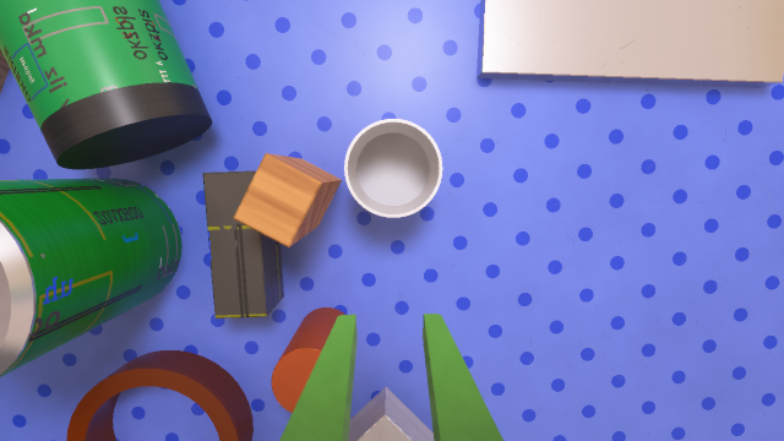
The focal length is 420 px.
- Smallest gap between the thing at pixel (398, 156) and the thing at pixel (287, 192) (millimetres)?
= 8
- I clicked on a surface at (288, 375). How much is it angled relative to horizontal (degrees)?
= 0
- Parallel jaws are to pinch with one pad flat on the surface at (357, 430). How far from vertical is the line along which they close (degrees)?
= 89
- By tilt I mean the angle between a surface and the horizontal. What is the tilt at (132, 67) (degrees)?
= 42
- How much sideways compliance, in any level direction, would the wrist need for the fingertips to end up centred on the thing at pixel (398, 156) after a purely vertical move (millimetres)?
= 42
